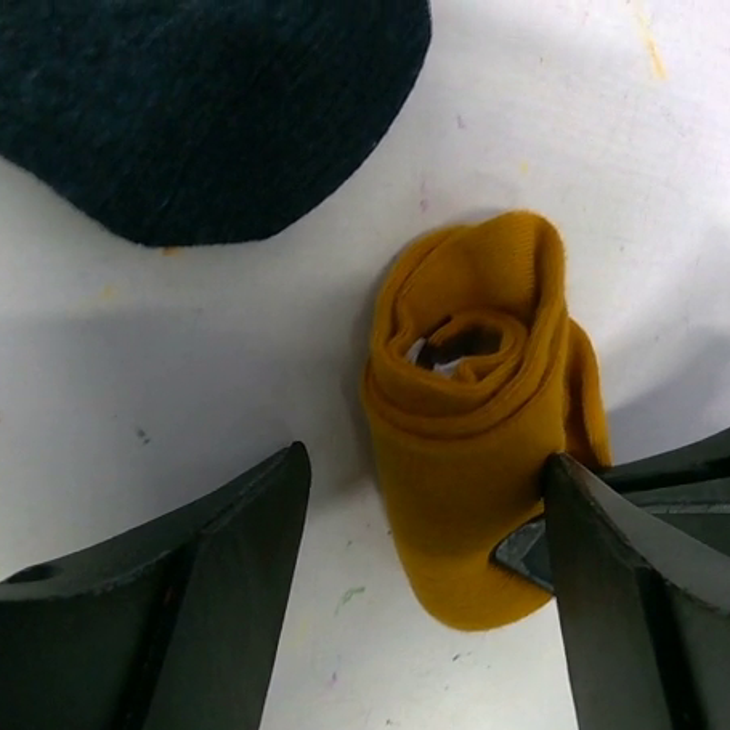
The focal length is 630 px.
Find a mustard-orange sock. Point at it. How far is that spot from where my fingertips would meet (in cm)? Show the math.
Where the fingertips would meet: pixel (423, 464), depth ≈ 14.9 cm
Mustard-orange sock: pixel (475, 417), depth ≈ 13.8 cm
Ahead = object depth - fingertip depth = 13.8 - 14.9 = -1.1 cm
Right of the fingertips ≈ 1.2 cm
Down from the fingertips ≈ -1.1 cm
Total distance = √(ahead² + right² + down²) = √((-1.1)² + 1.2² + (-1.1)²) = 2.0 cm
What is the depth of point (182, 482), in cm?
13.7
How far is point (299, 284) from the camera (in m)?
0.137
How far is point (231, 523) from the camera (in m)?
0.099
